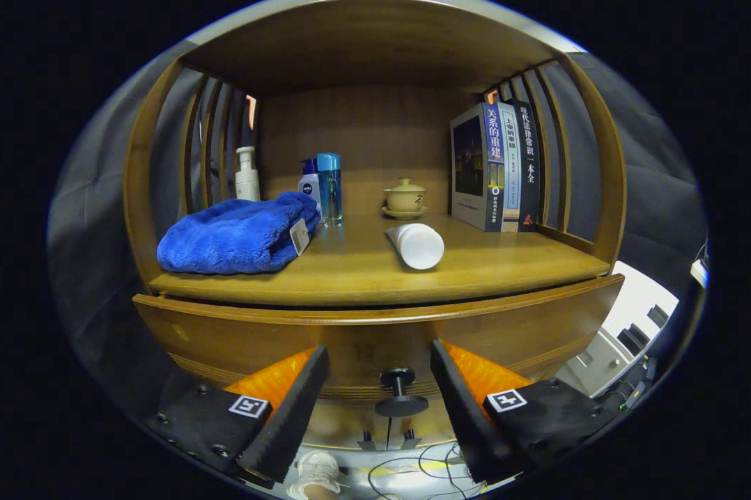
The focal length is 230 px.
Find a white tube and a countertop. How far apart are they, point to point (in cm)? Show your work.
White tube: at (416, 244), depth ≈ 17.9 cm
Countertop: at (371, 278), depth ≈ 17.9 cm
Offset in the image plane ≈ 4.7 cm
Depth offset = 17.9 - 17.9 = 0.0 cm
Distance = √(offset in the image plane² + depth offset²) = √(4.7² + 0.0²) = 4.7 cm
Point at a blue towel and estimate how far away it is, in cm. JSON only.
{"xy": [235, 235], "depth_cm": 16.7}
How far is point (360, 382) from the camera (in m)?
0.140
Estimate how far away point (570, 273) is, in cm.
16.6
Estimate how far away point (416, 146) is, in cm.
43.3
